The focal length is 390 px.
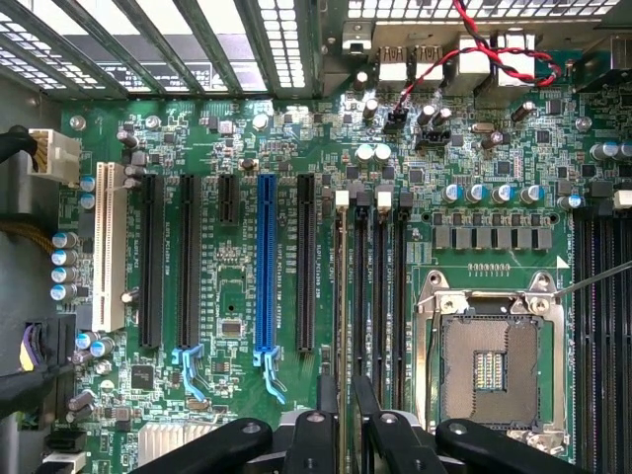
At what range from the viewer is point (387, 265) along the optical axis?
20.4cm

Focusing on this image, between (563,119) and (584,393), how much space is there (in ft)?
0.472

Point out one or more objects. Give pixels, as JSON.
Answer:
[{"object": "ram", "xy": [341, 297]}]

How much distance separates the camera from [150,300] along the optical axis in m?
0.202

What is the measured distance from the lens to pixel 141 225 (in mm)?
202

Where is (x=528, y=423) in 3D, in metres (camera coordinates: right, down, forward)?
(0.111, 0.094, 0.199)

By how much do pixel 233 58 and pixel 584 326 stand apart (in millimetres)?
233

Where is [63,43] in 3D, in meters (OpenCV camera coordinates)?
(-0.104, -0.082, 0.159)

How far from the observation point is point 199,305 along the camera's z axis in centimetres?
20.8

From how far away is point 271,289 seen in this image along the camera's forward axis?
0.202 metres

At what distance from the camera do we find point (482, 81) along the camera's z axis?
188mm

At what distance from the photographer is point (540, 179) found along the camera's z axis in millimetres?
205

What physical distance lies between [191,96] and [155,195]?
5.7 centimetres

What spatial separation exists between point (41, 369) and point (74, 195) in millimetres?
96

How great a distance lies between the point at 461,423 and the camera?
109 millimetres
